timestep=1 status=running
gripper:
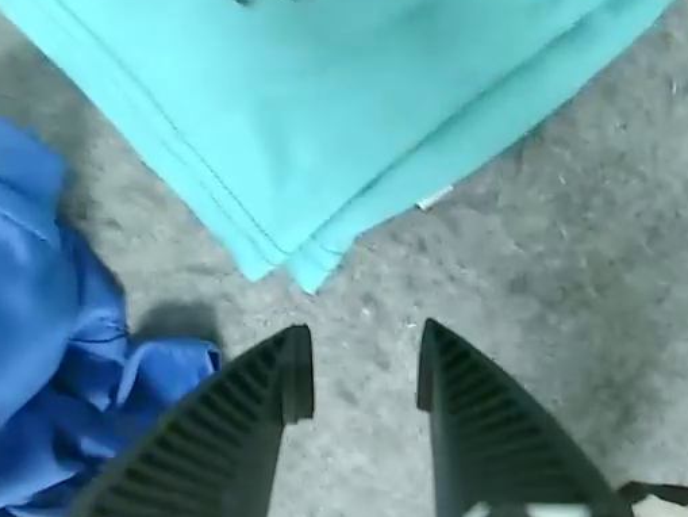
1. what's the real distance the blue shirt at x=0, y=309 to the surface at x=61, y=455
Around 6.4 centimeters
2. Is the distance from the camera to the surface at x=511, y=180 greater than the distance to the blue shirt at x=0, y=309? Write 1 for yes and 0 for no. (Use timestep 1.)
1
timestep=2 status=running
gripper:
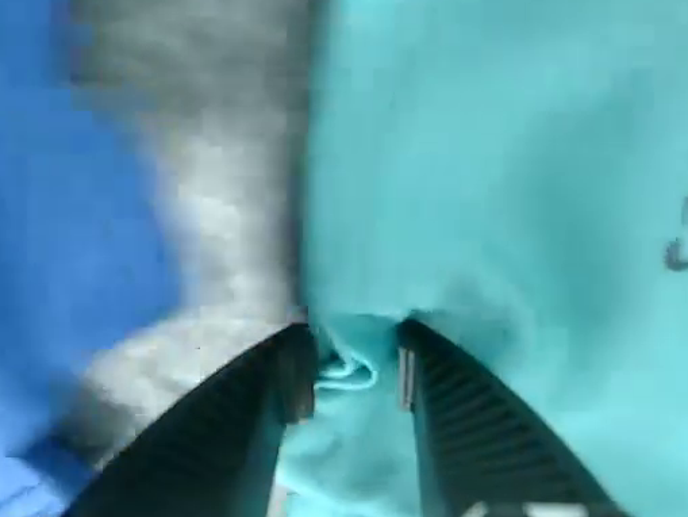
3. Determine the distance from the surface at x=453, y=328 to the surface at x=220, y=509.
Around 6.0 centimeters
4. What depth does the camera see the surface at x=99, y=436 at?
Around 13.8 centimeters
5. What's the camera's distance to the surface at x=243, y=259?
Around 11.3 centimeters
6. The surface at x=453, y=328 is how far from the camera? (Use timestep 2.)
Around 12.6 centimeters
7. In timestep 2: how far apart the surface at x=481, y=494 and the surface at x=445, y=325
Around 4.4 centimeters
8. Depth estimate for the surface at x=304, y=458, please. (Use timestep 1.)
Around 25.4 centimeters
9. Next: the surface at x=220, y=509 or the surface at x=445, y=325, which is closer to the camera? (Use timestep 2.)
The surface at x=220, y=509
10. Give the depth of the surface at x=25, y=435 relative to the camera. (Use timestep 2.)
Around 13.5 centimeters
